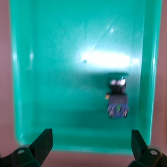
Compared with the fingertips, the green tray located at (x=59, y=69) sits off to the side by 7cm left.
In the plane at right angles to the fingers, the tool must move to align with the green-capped button located at (x=117, y=99) by 4cm right and 3cm up.
The along-axis distance from the fingertips to the green tray located at (x=59, y=69) works out to 10cm.
In the pointing direction, the distance still to close between the jaws and the green-capped button located at (x=117, y=99) is 7cm.
